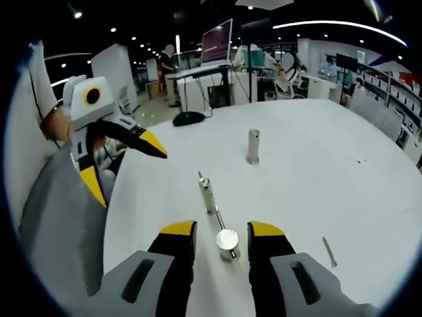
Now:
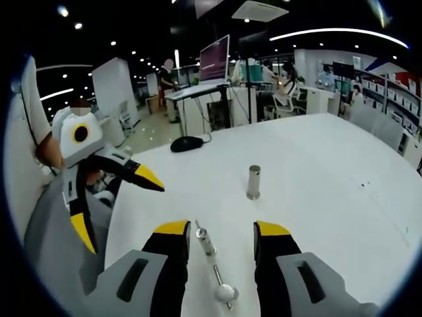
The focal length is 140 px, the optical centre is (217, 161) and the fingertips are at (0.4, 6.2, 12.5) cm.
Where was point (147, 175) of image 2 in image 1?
[151, 140]
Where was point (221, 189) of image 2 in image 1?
[222, 156]
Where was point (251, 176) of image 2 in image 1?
[251, 141]
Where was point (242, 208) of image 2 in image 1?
[242, 172]
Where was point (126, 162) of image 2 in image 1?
[133, 127]
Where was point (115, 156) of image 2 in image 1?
[122, 121]
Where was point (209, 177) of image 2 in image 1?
[210, 146]
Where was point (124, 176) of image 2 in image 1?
[129, 142]
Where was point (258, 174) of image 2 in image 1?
[258, 137]
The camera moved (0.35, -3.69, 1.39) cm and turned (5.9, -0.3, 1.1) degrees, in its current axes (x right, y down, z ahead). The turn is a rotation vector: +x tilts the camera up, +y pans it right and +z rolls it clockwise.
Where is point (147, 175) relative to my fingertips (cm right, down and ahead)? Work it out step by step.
Same point in image 1: (151, 140)
Lens distortion: too large to triangulate
Estimated depth: about 16.8 cm
Right of the camera: about -9.3 cm
Down from the camera: about 1.8 cm
From the fingertips = (right, down, depth) - fingertips = (-9.3, 1.8, 16.8) - (0.4, 6.2, 12.5) = (-9.7, -4.4, 4.3) cm
Between the fingers? no
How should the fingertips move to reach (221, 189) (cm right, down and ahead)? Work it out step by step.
Same point in image 1: (222, 156)
Lens distortion: small
With the camera's turn undone = (222, 156) rotated by (-5.9, 0.3, -1.1) degrees = (223, 170)
Disparity in y = 170 - 189 = -19 px
Pixels from centre = 170 - 161 = 9 px
Depth = (focal length * move down - pixels from centre * move ahead) / disparity = (140 * (-3.69) - 9 * 1.39) / (-19) = (-516.6 - 12.51) / (-19) = -529.11 / (-19) = 27.8 cm
Right of the camera = (x - centre x) * depth / focal length = (221 - 217) * 27.8 / 140 = 0.8 cm
Down from the camera = (y - centre y) * depth / focal length = (189 - 161) * 27.8 / 140 = 5.6 cm
From the fingertips = (right, down, depth) - fingertips = (0.8, 5.6, 27.8) - (0.4, 6.2, 12.5) = (0.4, -0.6, 15.3) cm
Between the fingers? no
